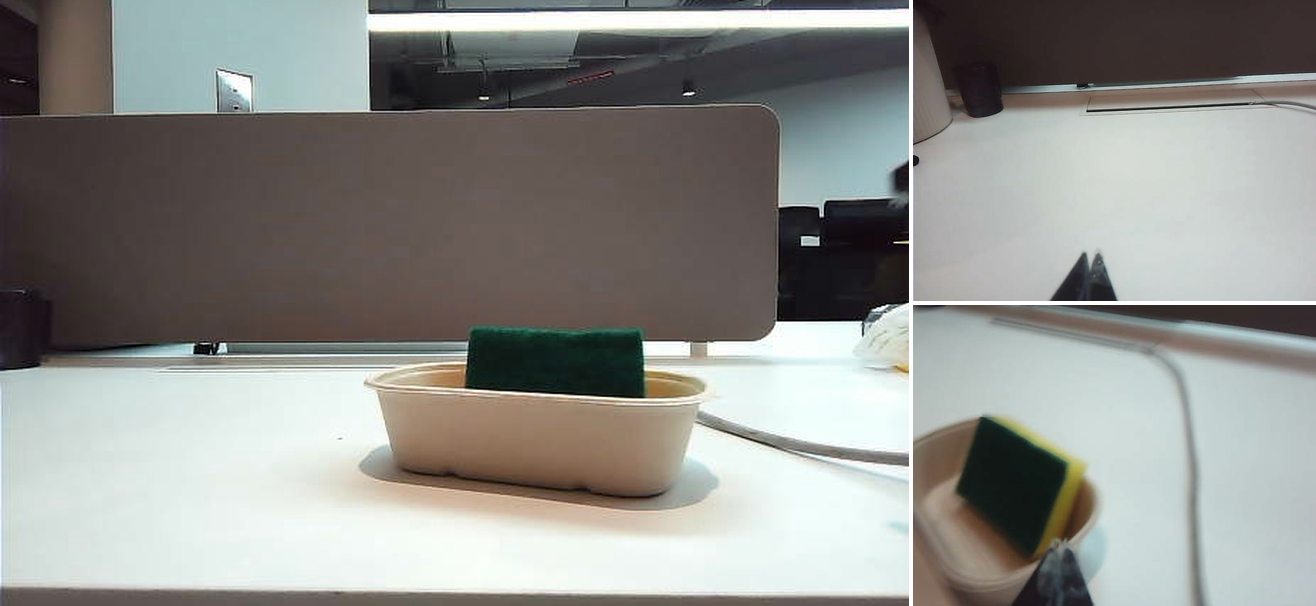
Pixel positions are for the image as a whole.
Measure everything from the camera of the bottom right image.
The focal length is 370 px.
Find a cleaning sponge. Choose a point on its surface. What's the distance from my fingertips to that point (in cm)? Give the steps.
Where the fingertips would meet: pixel (1057, 555), depth ≈ 9.6 cm
Cleaning sponge: pixel (1020, 482), depth ≈ 28.2 cm
Forward = object depth - fingertip depth = 28.2 - 9.6 = 18.6 cm
Right of the fingertips ≈ -4.6 cm
Down from the fingertips ≈ 1.7 cm
Straight-line distance = √(forward² + right² + down²) = √(18.6² + (-4.6)² + 1.7²) = 19.2 cm
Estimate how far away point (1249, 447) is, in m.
0.399
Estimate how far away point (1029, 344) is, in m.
0.692
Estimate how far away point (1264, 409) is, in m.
0.467
